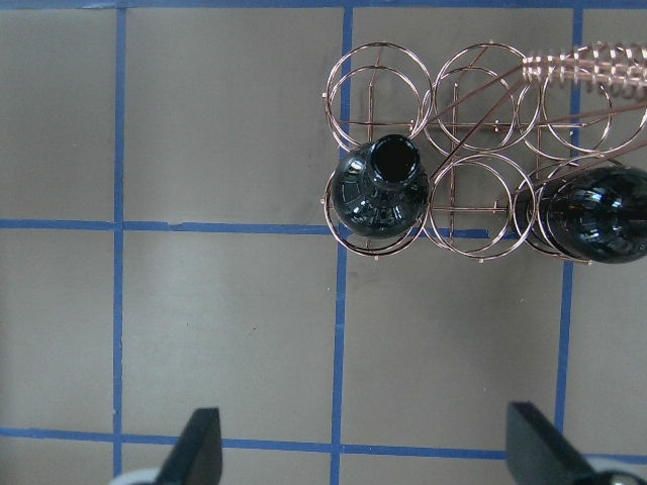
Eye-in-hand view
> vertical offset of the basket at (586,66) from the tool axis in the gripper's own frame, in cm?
Up by 12.2 centimeters
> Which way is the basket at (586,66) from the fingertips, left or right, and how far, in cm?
Right by 8.4 centimeters
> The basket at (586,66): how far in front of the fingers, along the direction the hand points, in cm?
About 2.1 centimeters
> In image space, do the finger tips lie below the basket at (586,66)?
Yes
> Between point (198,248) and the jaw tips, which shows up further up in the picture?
Point (198,248)
